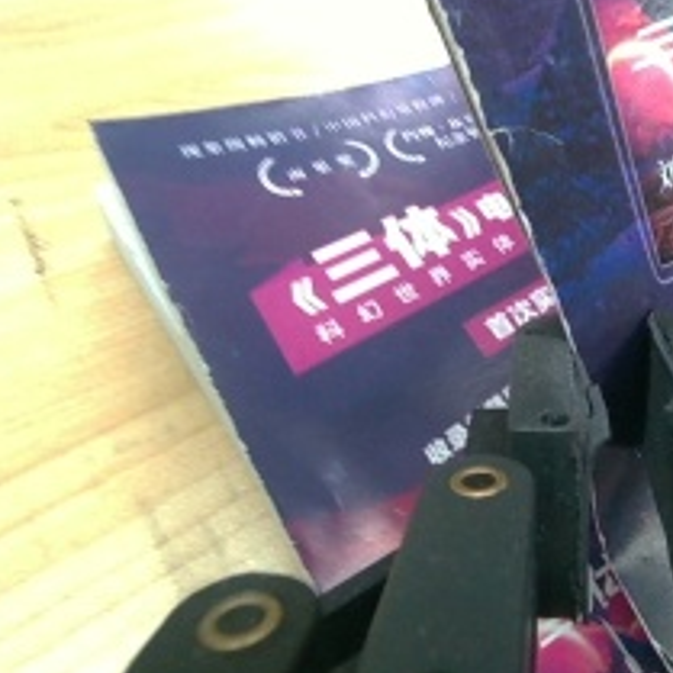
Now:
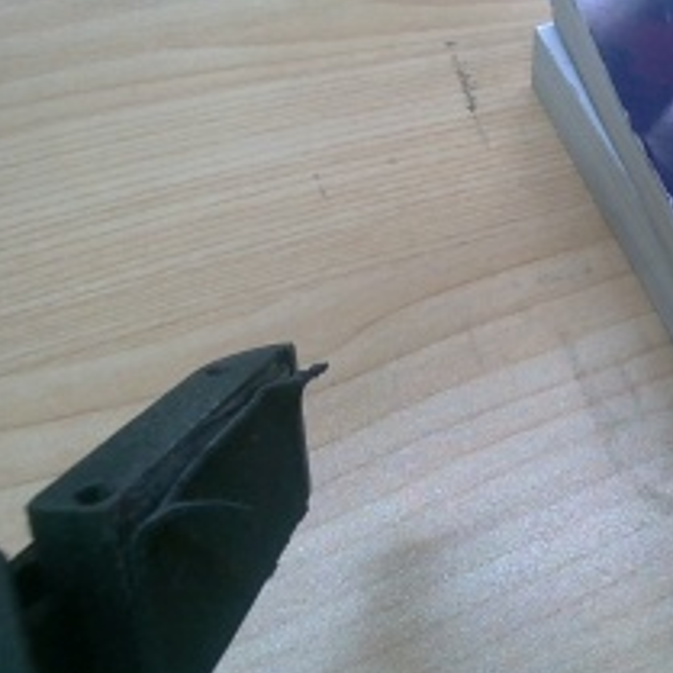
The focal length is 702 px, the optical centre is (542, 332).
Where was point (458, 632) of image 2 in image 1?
out of view
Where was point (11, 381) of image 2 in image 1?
out of view
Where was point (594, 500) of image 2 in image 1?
hidden
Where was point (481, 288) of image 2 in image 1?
[49, 470]
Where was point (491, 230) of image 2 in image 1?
[61, 403]
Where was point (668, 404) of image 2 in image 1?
[252, 552]
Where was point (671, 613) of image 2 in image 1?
out of view
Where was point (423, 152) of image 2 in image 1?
out of view
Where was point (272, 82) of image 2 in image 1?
out of view
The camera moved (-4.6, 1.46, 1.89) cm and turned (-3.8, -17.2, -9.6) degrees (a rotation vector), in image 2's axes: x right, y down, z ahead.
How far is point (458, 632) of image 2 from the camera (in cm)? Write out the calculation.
Same point in image 1: out of view, so can't triangulate
Depth by eye ≈ 12.1 cm
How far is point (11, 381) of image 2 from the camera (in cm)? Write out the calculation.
Same point in image 1: out of view, so can't triangulate
Depth by eye ≈ 14.4 cm
